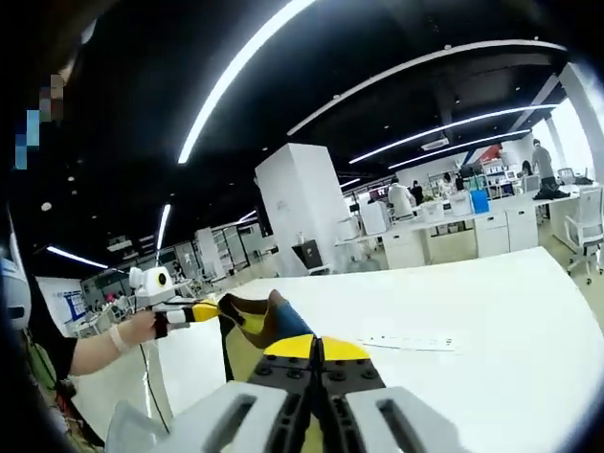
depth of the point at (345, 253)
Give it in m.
3.162 meters.
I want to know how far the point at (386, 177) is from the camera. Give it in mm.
5523 millimeters.
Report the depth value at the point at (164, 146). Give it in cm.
208.6 centimeters.
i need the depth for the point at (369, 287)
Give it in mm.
909 millimeters.
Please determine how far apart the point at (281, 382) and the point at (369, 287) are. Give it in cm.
94.4 centimeters.
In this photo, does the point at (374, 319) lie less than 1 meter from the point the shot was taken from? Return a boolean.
True
